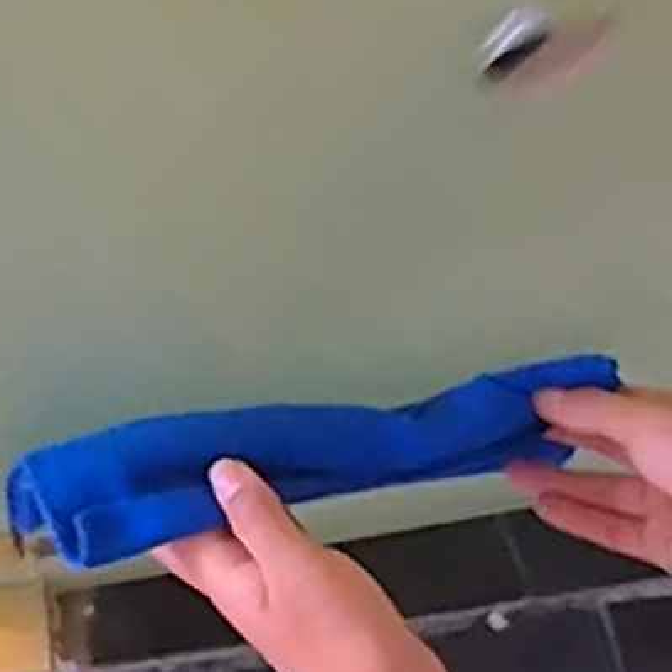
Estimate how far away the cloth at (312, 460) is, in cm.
53.4
